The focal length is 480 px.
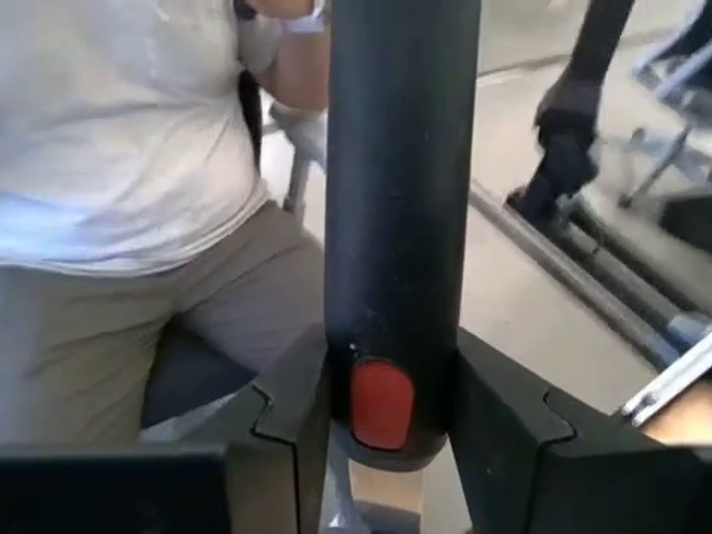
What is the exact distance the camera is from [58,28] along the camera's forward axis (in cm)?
51.2

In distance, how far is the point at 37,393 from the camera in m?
0.584

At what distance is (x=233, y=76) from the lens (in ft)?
2.222

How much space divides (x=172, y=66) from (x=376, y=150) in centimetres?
61.0

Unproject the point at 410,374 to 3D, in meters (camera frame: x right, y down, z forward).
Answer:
(0.010, 0.019, 0.088)

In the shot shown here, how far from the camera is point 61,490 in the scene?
0.110ft

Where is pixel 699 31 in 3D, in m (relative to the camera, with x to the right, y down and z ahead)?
(1.197, -0.819, 1.686)

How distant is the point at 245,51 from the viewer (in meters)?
0.685

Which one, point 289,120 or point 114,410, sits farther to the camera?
point 289,120

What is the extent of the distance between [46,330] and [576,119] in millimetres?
682

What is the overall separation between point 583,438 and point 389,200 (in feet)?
0.147

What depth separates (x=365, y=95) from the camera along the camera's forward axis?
78 mm

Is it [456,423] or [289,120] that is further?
[289,120]

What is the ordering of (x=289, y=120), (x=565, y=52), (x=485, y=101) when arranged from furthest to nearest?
(x=565, y=52) > (x=485, y=101) > (x=289, y=120)

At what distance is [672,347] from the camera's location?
1.657 ft

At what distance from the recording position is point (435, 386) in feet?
0.296

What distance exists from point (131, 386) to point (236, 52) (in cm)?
49.6
